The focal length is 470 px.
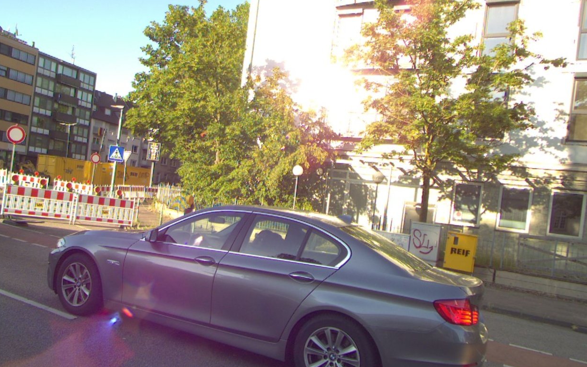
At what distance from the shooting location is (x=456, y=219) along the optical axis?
1904 cm

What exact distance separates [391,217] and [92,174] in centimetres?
3487

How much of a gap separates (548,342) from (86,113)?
77613 millimetres

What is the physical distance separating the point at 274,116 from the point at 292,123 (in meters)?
1.06

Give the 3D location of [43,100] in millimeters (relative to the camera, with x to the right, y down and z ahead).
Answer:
(-37129, -11969, 66110)

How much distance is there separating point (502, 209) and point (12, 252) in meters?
16.5

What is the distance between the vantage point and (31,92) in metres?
64.0

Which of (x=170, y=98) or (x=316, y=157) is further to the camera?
(x=170, y=98)

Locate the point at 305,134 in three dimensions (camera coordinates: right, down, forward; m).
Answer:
(0.44, -1.87, 18.90)

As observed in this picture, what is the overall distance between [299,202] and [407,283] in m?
14.1

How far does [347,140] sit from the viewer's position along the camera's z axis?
2070 cm

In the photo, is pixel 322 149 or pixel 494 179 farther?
pixel 322 149

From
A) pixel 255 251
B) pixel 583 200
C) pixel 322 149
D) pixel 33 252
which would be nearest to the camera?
pixel 255 251

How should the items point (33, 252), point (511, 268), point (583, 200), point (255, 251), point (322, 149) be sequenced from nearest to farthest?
point (255, 251)
point (33, 252)
point (511, 268)
point (583, 200)
point (322, 149)

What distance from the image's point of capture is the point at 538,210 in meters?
18.0

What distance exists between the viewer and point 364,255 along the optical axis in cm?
401

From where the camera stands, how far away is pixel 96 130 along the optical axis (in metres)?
75.4

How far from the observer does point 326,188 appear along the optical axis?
821 inches

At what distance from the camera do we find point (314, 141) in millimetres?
19553

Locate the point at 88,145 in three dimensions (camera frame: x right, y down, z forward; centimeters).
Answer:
(-3434, -623, 7513)

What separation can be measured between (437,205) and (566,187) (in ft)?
13.8

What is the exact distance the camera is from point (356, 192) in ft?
66.9

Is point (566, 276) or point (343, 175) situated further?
point (343, 175)
